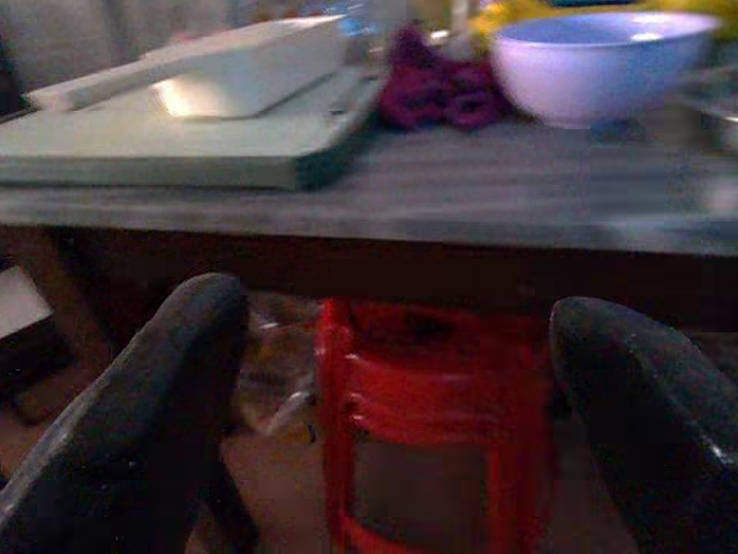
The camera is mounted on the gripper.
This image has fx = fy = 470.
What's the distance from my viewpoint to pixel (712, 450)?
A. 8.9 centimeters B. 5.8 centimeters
B
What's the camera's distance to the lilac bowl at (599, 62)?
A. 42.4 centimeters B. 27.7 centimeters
B
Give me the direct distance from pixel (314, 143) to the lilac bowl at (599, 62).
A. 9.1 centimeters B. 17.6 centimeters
B
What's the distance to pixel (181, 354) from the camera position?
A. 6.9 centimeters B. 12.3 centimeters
A
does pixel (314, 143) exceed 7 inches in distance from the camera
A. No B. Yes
B
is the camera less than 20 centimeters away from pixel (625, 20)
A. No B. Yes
A
